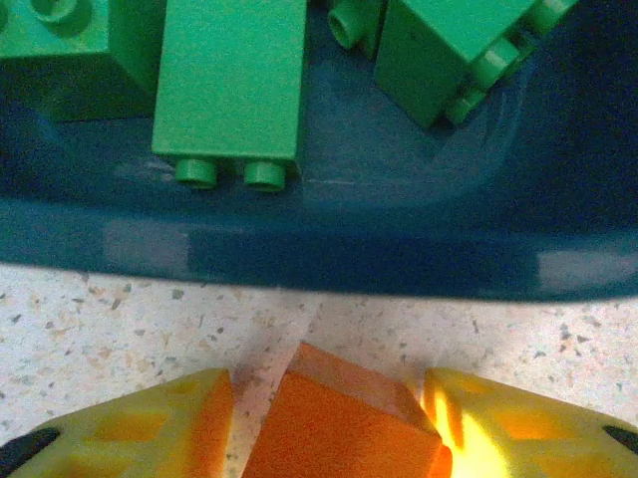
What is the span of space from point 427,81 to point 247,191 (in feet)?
0.160

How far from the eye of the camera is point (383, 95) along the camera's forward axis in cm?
9.9

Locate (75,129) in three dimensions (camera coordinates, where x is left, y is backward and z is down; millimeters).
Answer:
(63, -100, -29)

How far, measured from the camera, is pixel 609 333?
9.4 centimetres

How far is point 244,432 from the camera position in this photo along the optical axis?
9.5 cm

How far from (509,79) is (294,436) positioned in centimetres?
9.5

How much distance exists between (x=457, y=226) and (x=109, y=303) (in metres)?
0.088

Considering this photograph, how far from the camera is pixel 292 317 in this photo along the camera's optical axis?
0.319 ft

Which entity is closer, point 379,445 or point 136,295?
point 379,445

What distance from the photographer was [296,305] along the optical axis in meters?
0.097

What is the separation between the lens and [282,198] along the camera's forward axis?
9.7 cm

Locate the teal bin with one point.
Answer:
(319, 261)

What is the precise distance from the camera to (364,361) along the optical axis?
3.76 inches

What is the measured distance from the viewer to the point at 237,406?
0.096 metres

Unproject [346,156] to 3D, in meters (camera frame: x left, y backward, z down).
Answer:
(-0.007, -0.098, -0.022)

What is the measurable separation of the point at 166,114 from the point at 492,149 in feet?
0.251
